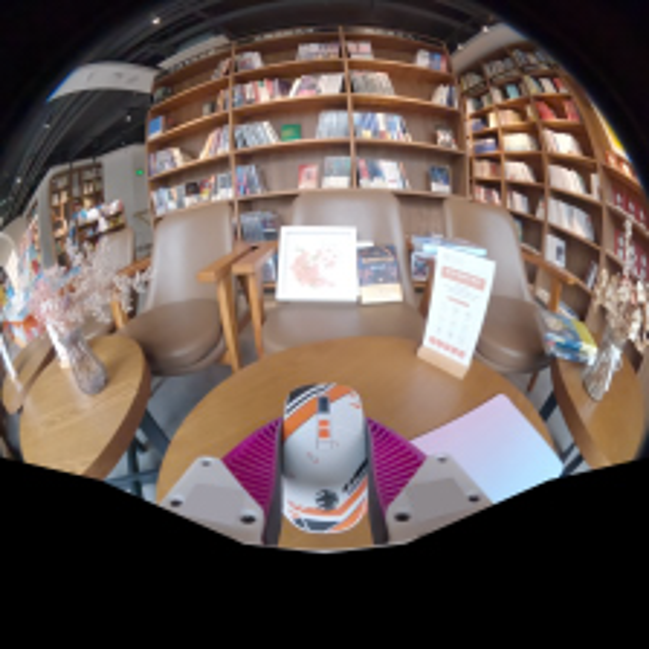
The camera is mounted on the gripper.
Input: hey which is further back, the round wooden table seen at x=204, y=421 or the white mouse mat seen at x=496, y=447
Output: The round wooden table
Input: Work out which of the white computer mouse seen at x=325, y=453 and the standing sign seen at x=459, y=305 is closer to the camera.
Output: The white computer mouse
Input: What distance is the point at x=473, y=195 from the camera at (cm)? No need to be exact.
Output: 280 centimetres
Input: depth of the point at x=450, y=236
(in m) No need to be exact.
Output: 0.88 metres
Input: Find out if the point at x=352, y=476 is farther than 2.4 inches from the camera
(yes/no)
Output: Yes
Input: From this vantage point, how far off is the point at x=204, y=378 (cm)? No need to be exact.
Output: 120 centimetres
